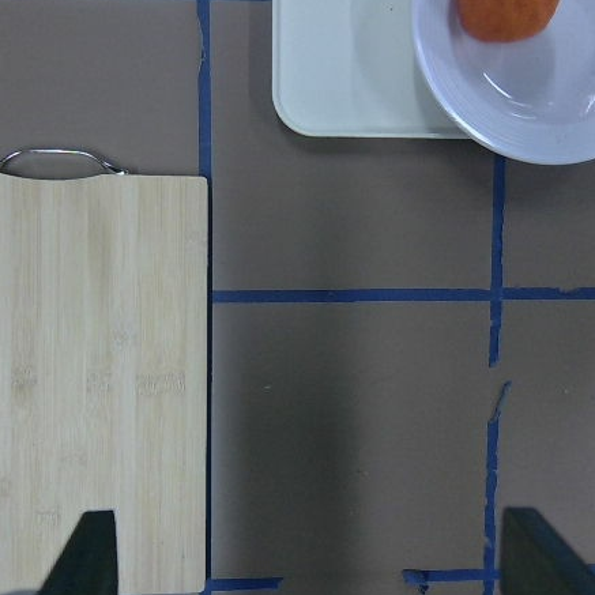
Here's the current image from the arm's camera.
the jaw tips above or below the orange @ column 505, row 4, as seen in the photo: below
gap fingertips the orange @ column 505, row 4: 0.44 metres
